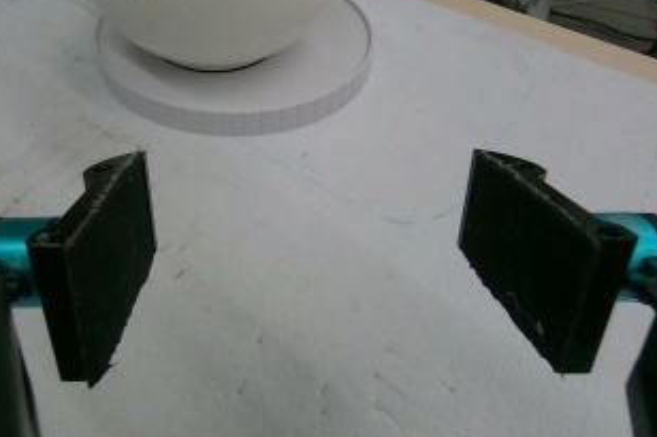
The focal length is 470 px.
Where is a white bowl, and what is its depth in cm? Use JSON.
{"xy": [212, 9], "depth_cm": 19.8}
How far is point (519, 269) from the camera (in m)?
0.090
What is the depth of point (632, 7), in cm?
162.7
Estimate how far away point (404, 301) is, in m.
0.183
